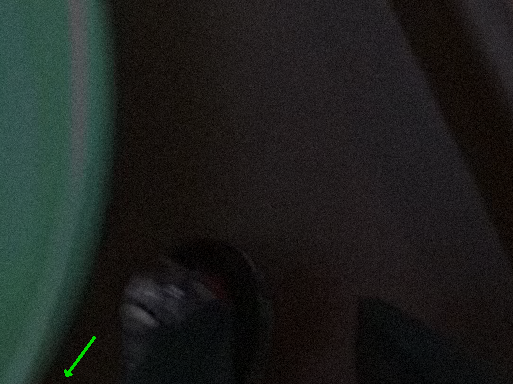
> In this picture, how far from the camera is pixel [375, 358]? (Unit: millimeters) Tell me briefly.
It's 86 millimeters away.
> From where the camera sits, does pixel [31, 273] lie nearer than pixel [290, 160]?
Nope.
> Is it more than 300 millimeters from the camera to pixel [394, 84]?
Nope.
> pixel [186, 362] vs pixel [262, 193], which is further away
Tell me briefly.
Pixel [262, 193].
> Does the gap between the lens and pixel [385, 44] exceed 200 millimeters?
Nope.
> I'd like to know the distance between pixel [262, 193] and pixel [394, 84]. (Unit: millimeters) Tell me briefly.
roughly 41 millimeters
